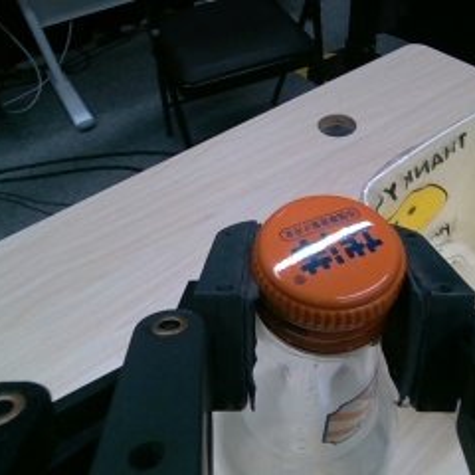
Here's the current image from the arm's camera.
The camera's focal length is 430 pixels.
Express, in the camera's frame, the shift needed to bring the orange cap at (329, 256) to the location of the bottle at (313, 430): left/right, up/down, forward/back. Answer in cm.
Left by 0.2 cm, down by 4.0 cm, forward by 1.2 cm.
Is the orange cap at (329, 256) too wide to go between the gripper's fingers at their full opening of 7 cm? (yes/no)
No.
